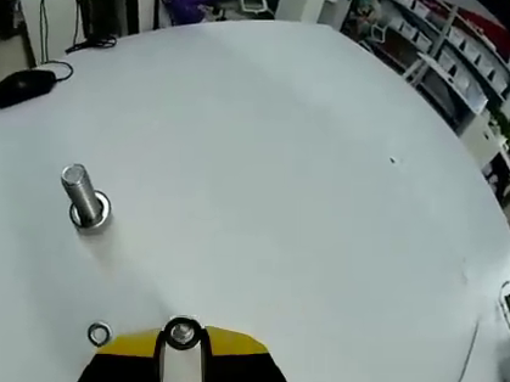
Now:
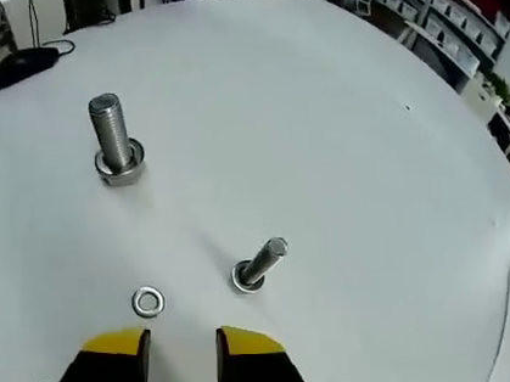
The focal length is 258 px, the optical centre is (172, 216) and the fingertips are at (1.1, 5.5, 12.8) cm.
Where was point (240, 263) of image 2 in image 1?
[179, 314]
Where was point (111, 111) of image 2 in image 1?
[80, 182]
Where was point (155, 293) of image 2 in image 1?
[106, 327]
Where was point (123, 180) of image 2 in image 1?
[92, 231]
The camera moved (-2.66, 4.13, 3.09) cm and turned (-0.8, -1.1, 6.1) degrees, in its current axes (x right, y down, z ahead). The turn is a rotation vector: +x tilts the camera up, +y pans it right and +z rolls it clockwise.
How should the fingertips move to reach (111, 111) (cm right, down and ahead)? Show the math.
Same point in image 1: (80, 182)
Lens distortion: too large to triangulate
Depth by eye ≈ 13.5 cm
Right of the camera ≈ -3.4 cm
Down from the camera ≈ -6.0 cm
Offset = (right, down, depth) - fingertips = (-3.4, -6.0, 13.5) - (1.1, 5.5, 12.8) = (-4.5, -11.5, 0.7) cm
Between the fingers? no
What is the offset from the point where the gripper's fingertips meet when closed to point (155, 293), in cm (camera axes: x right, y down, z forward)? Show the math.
Same point in image 1: (106, 327)
Lens distortion: too large to triangulate
Depth by eye ≈ 15.0 cm
Right of the camera = (x - centre x) · depth / focal length = (155 - 172) · 15.0 / 258 = -1.0 cm
Down from the camera = (y - centre y) · depth / focal length = (293 - 216) · 15.0 / 258 = 4.5 cm
Offset = (right, down, depth) - fingertips = (-1.0, 4.5, 15.0) - (1.1, 5.5, 12.8) = (-2.1, -1.0, 2.2) cm
Between the fingers? no
